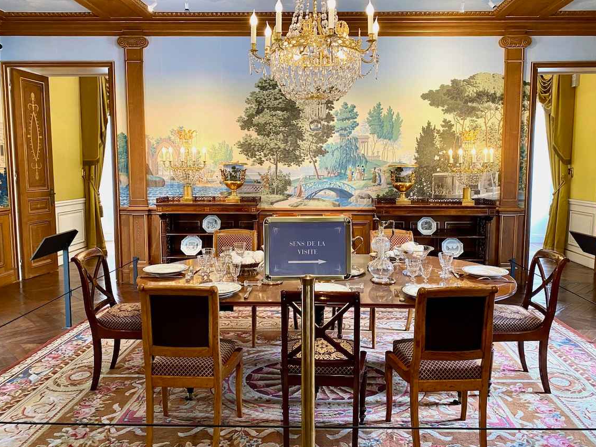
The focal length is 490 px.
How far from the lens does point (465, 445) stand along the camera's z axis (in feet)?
9.27

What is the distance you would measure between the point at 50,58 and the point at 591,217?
8.24 m

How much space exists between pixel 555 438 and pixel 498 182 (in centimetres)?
430

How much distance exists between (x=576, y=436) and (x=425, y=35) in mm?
5172

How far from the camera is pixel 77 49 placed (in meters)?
6.56

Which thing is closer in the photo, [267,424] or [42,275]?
[267,424]

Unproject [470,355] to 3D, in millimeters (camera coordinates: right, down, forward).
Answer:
(931, 710, 2662)

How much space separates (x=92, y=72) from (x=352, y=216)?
410 cm

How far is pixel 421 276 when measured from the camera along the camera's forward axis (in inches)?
141

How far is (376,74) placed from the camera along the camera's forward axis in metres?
6.37

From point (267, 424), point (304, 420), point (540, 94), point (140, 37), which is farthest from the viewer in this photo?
point (540, 94)

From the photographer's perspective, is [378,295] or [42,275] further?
[42,275]

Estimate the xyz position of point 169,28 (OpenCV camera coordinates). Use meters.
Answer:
(-1.70, -2.57, 6.49)

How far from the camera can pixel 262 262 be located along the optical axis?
12.6ft

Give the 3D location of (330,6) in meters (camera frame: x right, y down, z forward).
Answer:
(0.24, -1.58, 3.56)

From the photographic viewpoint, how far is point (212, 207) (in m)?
6.18

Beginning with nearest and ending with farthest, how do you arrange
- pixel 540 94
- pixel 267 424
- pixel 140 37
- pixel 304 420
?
pixel 304 420 < pixel 267 424 < pixel 140 37 < pixel 540 94

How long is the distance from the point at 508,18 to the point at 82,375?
20.7 ft

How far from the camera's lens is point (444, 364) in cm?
274

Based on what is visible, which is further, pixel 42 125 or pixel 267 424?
pixel 42 125

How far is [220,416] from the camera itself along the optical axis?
8.96ft

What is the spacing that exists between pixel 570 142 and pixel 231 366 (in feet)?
24.7

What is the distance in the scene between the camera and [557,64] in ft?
21.1
